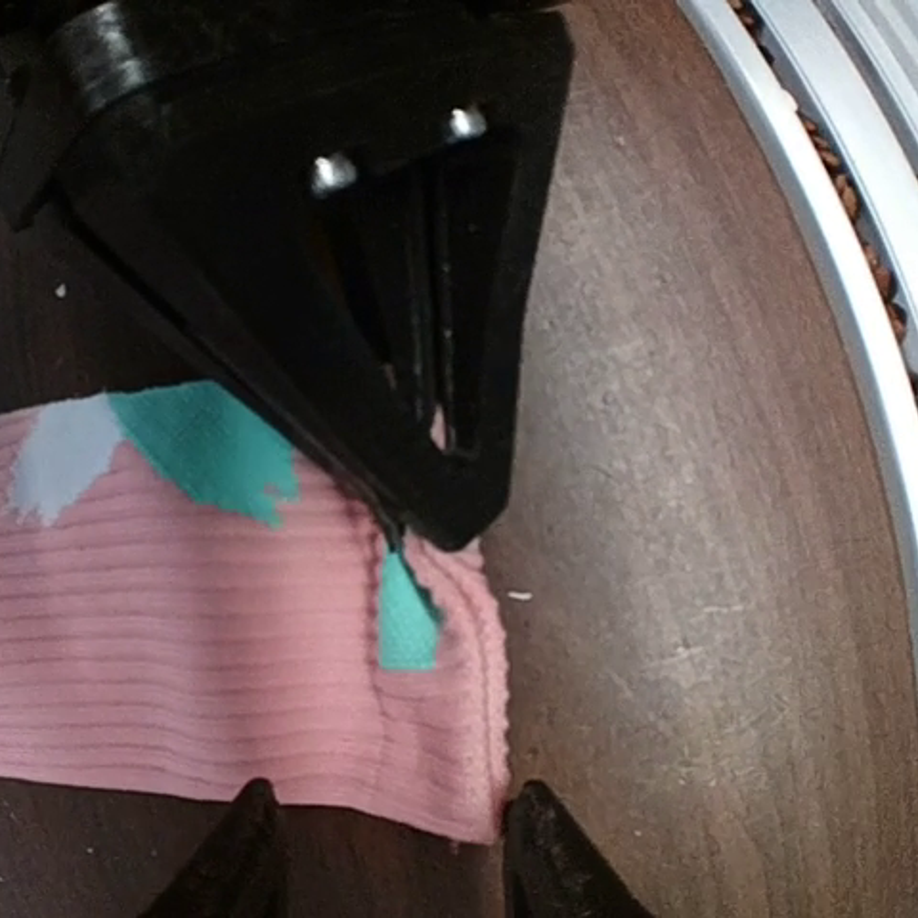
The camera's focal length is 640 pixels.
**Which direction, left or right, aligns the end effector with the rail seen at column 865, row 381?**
right

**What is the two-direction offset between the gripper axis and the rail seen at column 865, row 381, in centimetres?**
10.2 right and 5.9 up

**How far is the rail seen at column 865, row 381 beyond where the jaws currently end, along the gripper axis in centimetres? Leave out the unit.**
4.9

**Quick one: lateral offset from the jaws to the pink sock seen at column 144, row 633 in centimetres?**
4.5 left

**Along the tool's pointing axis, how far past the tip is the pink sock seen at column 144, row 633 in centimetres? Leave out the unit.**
2.4

